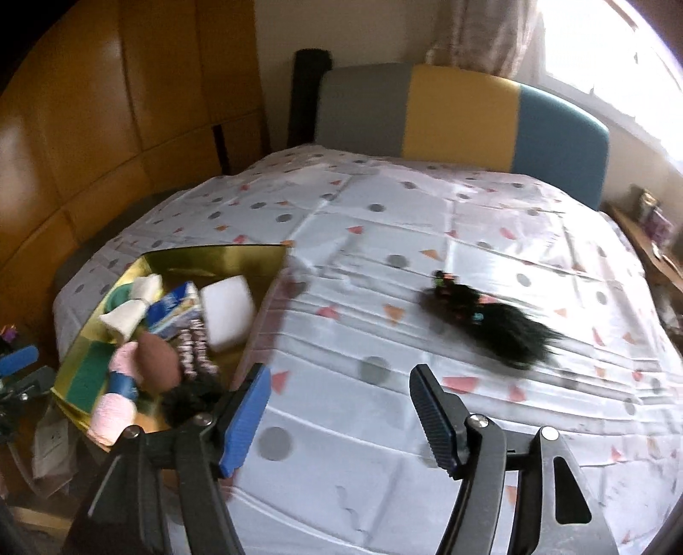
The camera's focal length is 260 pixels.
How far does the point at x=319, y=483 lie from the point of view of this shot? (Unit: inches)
6.8
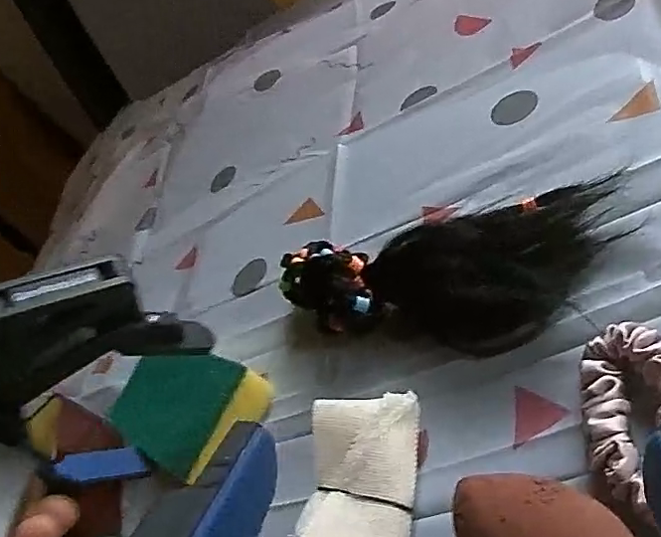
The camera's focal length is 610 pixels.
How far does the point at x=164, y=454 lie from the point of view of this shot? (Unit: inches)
12.0
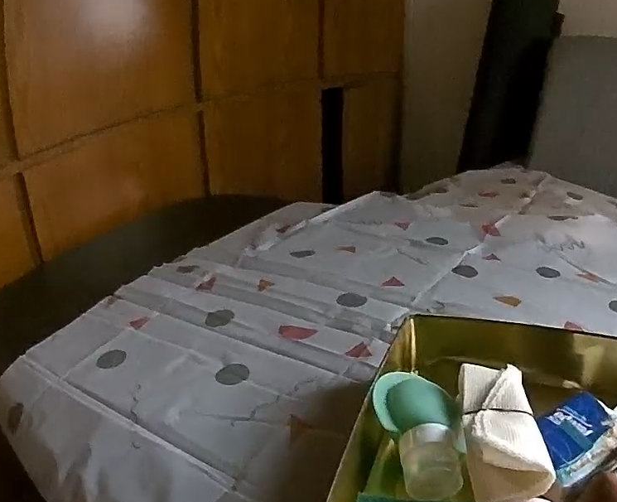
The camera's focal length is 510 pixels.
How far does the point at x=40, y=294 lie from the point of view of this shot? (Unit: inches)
26.6
